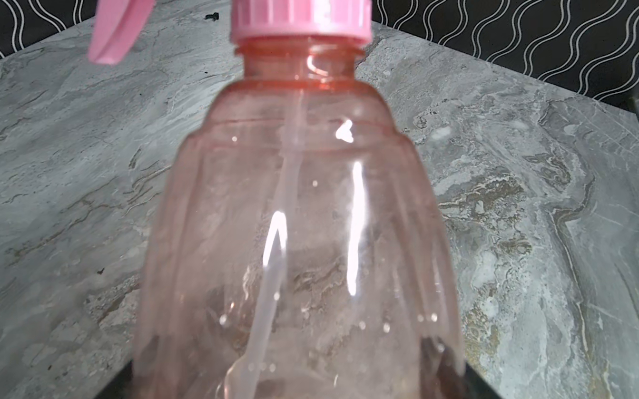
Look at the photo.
1. Is the spot at (218, 83) less than 60 cm away from where the picture was taken?
yep
2. Which of the spot at (474, 147) and the spot at (146, 190) is at the greater distance from the camera?
the spot at (474, 147)
3. Please compute the straight-line distance between the spot at (218, 83) and the spot at (158, 82).
6 cm
4. At what distance from the camera does the spot at (151, 226) appear?
24 cm
5. Distance between the spot at (592, 19) and the spot at (146, 190) please
59 cm
6. What's the range from the camera to the spot at (615, 270)?
30 cm
7. Who is nearer to the camera, the spot at (592, 19) or the spot at (158, 82)?
the spot at (158, 82)
